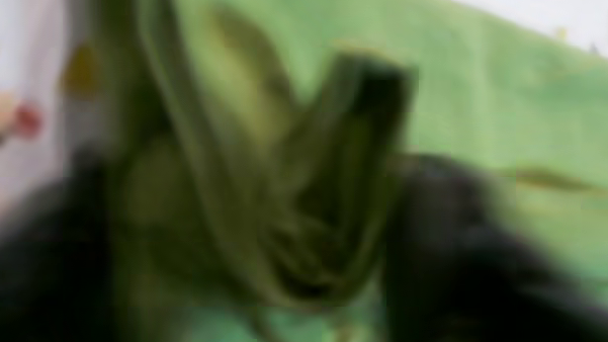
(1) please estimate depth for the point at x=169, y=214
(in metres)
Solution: Around 0.098 m.
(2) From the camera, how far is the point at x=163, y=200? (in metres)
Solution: Around 0.098 m.
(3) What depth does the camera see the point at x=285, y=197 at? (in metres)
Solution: Around 0.103 m.
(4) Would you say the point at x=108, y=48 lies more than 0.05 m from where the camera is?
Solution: Yes.
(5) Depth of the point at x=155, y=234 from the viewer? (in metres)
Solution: Around 0.098 m.
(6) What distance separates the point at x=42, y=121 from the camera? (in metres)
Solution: Around 0.100 m.
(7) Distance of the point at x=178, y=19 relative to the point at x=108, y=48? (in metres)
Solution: Around 0.014 m.
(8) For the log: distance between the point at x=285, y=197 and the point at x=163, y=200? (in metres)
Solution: Around 0.023 m.
